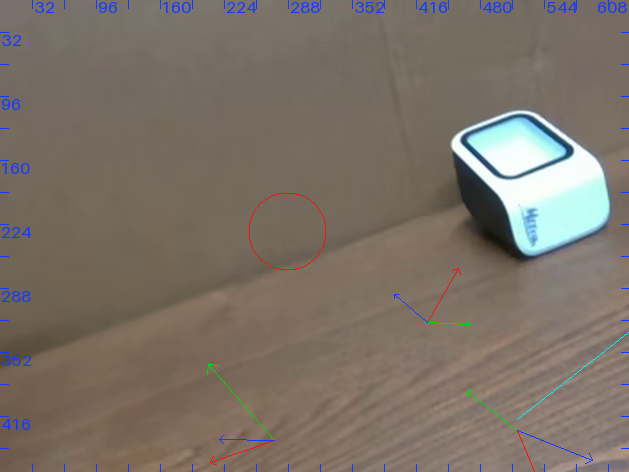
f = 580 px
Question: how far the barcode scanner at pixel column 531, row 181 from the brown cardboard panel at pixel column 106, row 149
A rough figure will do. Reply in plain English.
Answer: The distance of the barcode scanner at pixel column 531, row 181 from the brown cardboard panel at pixel column 106, row 149 is about 16 in.

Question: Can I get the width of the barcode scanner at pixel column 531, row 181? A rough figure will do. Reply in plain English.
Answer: Width-wise, the barcode scanner at pixel column 531, row 181 comes in at 5 in.

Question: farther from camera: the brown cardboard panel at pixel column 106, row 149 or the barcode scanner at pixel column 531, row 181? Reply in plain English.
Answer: Checking the brown cardboard panel at pixel column 106, row 149 against the barcode scanner at pixel column 531, row 181, the farther from the camera turns out to be the brown cardboard panel.

